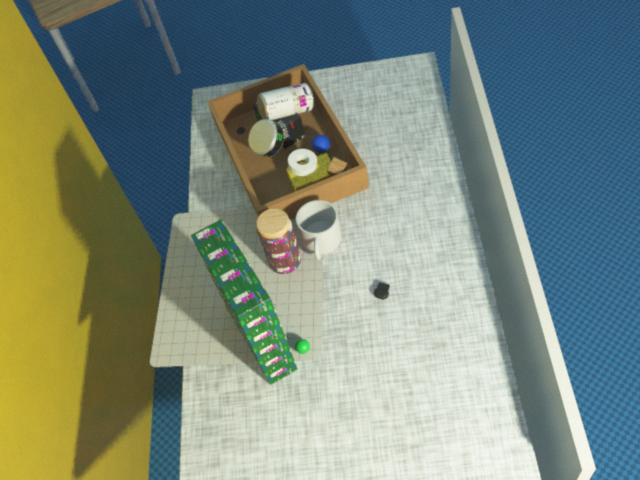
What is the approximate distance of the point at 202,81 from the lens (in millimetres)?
3063

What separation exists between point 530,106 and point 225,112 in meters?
1.402

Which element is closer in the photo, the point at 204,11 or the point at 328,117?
the point at 328,117

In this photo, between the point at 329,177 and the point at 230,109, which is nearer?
the point at 329,177

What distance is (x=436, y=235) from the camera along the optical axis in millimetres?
1563

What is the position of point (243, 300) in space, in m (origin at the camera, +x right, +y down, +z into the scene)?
(-0.127, 0.100, 1.197)

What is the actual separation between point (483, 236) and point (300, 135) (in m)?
0.515

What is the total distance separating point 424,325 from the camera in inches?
56.95

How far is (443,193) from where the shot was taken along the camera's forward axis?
162.3 cm

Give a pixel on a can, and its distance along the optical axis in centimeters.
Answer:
[285,101], 168.3 centimeters

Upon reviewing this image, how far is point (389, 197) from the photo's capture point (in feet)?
5.369

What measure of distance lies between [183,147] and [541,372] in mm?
1897

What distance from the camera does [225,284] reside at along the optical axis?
1.220 metres

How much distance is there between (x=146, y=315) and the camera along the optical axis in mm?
2322

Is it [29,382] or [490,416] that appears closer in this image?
[490,416]

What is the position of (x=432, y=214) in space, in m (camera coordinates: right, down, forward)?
(0.248, -0.056, 1.595)

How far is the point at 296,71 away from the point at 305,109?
142mm

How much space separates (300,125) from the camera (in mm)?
1731
